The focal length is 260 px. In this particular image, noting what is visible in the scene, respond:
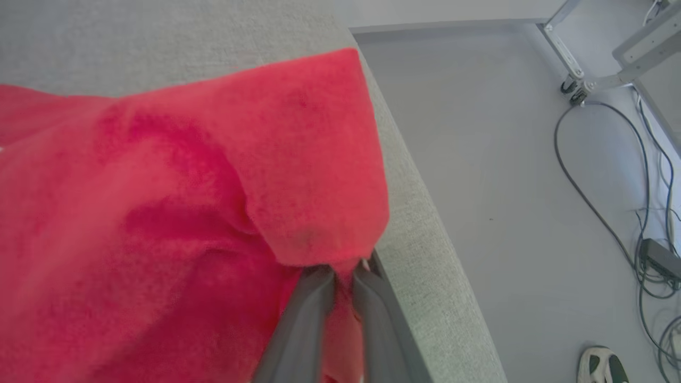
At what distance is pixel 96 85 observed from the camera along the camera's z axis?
166 millimetres

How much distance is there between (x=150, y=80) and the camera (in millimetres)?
173

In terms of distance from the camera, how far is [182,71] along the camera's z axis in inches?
7.03
